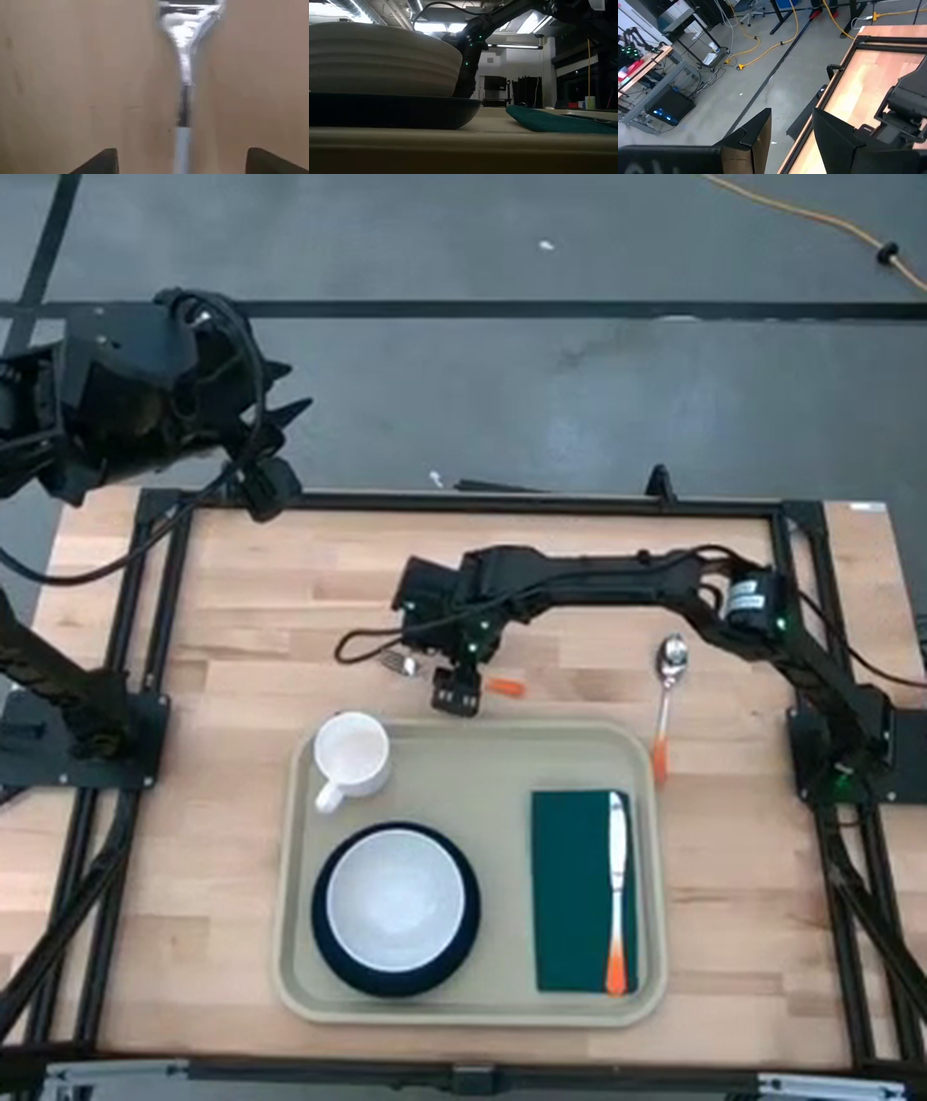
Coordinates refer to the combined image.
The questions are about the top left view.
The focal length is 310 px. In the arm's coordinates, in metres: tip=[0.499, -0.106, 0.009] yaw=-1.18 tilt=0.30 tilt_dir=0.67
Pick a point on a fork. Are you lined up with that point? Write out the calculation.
Fork: at (185, 64)
Going straight down, the gripper lands at: (179, 157)
Error right in the picture ≈ 0.001 m
Error up in the picture ≈ 0.037 m
Picture right, in the arm's axes = (cos(yaw), sin(yaw)) = (cos(-1.18), sin(-1.18)) = (0.381, -0.925)
Picture up, in the arm's axes = (-sin(yaw), cos(yaw)) = (0.925, 0.381)
Move = error right × picture right + error up × picture up = 0.001 × (0.381, -0.925) + 0.037 × (0.925, 0.381) = (0.035, 0.013) m
Goal = tip + move = (0.499, -0.106) + (0.035, 0.013) = (0.534, -0.093) m
Length of the move = √(0.035² + 0.013²) = 0.037 m
Lined up (within 0.02 m)? 0.037 ≥ 0.02, so no
